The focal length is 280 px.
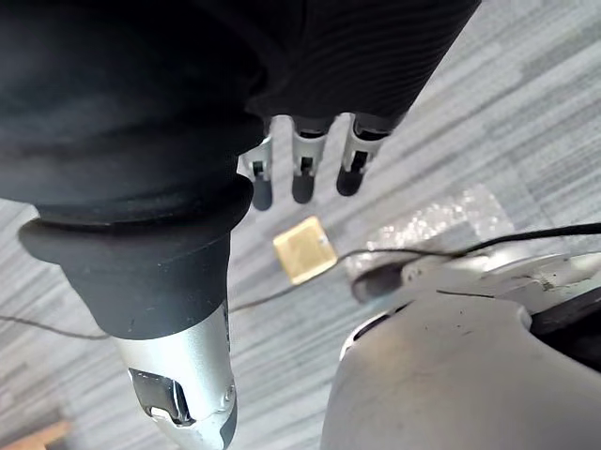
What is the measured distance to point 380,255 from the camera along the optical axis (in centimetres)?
56.1

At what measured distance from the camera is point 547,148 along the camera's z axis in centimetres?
50.7

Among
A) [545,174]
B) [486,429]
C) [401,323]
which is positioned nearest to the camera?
[486,429]

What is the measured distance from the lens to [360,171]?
0.514ft

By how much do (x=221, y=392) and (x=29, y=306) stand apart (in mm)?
1001

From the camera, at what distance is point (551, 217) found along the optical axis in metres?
0.504

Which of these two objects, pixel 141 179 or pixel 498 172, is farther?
pixel 498 172

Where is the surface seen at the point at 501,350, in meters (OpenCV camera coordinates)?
(0.071, 0.038, 0.097)

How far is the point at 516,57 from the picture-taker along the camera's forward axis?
1.716 ft

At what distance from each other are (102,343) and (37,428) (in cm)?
33.8

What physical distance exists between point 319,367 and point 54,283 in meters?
0.715

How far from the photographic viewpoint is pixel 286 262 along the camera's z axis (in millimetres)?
579

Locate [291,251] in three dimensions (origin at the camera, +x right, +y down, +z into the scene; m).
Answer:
(-0.002, 0.028, 0.577)

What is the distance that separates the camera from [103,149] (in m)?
0.034

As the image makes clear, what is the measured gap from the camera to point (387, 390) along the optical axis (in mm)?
108

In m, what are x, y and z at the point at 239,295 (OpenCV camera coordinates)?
(-0.113, 0.124, 0.609)

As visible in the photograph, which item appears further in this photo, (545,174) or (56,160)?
(545,174)

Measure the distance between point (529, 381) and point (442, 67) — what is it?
644 millimetres

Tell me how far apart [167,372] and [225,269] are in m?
0.025

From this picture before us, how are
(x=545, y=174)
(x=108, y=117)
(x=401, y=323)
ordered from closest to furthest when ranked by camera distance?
(x=108, y=117) → (x=401, y=323) → (x=545, y=174)

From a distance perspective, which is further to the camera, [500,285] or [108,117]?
[500,285]

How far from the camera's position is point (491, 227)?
52.2cm

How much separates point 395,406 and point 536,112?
64.8 cm
